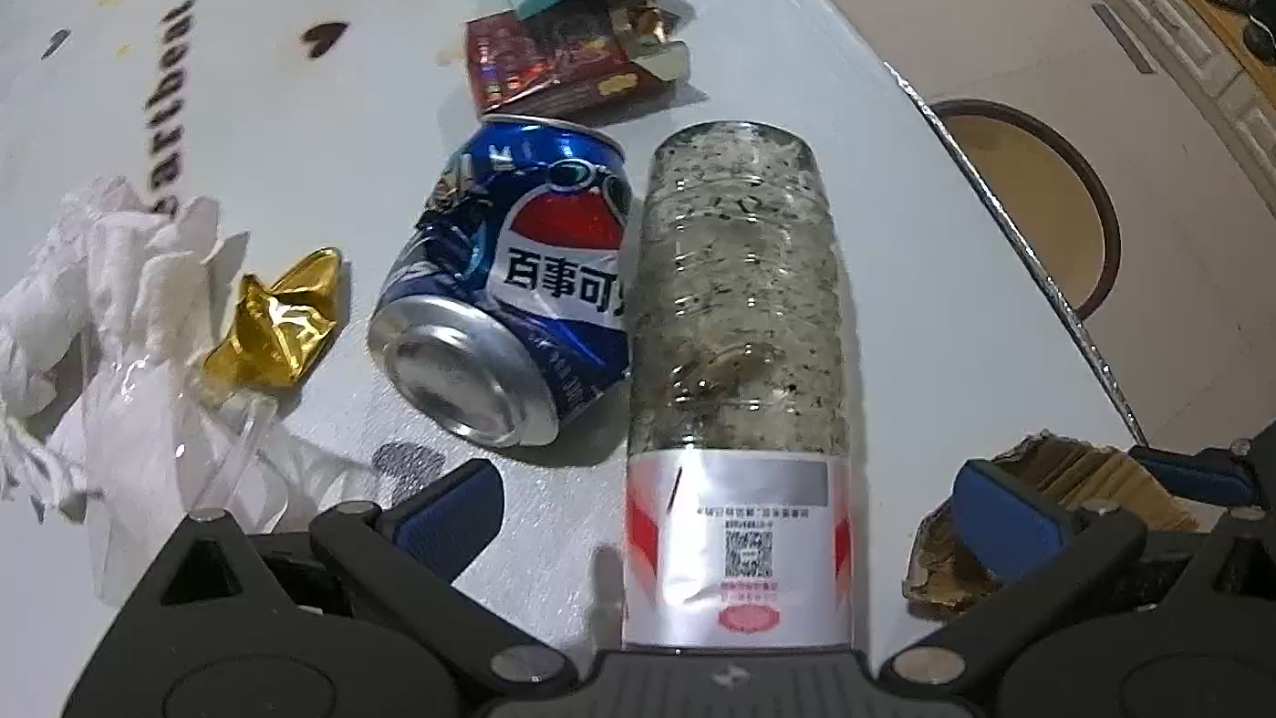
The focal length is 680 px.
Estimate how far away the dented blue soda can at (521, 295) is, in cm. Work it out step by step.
Physical size ≈ 10.9 cm
Edges: (448, 433), (606, 136)
Size in pixels = √((606 - 448)² + (433 - 136)²) = 336 px
Distance from the camera = focal length × physical size / size in pixels = 680 × 10.9 / 336 = 22.1 cm
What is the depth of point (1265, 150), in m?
1.269
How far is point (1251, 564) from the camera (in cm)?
7.1
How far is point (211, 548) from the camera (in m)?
0.071
